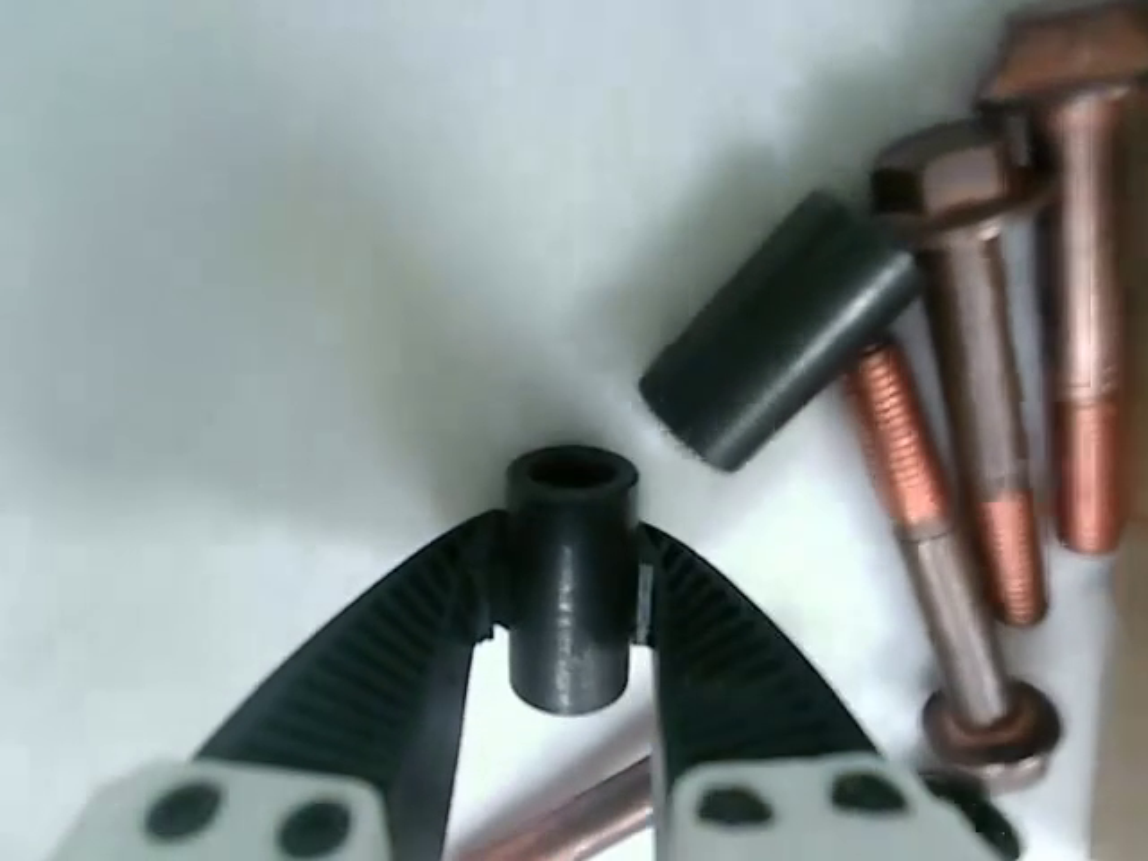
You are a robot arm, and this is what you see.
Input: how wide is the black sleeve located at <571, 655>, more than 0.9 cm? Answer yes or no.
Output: yes
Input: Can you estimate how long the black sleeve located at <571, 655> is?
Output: 3.9 cm
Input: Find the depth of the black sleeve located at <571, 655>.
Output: 11.5 cm
